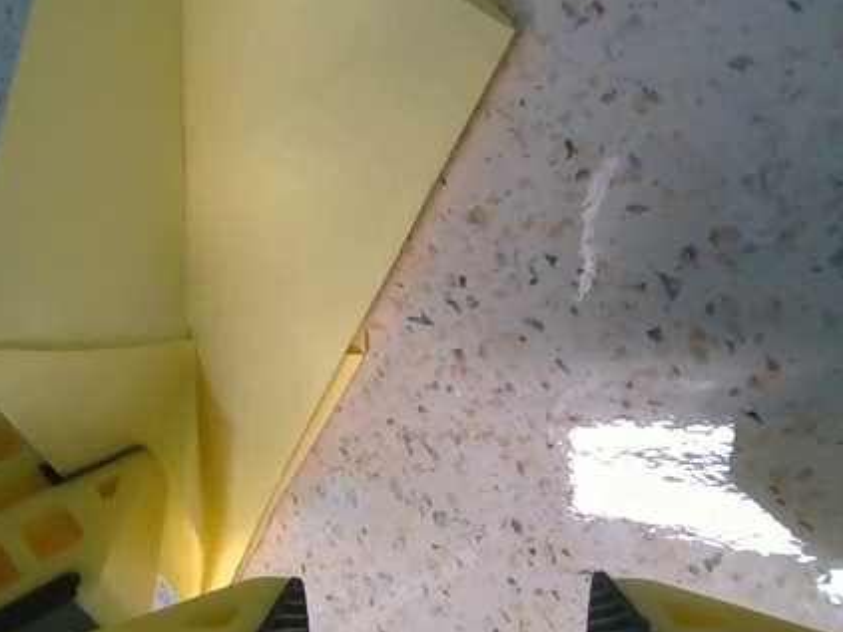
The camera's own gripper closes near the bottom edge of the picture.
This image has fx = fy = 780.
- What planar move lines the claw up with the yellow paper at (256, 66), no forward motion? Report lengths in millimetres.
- Left: 32 millimeters / up: 54 millimeters.
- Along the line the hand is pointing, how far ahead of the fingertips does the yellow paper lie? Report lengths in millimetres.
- Roughly 66 millimeters.
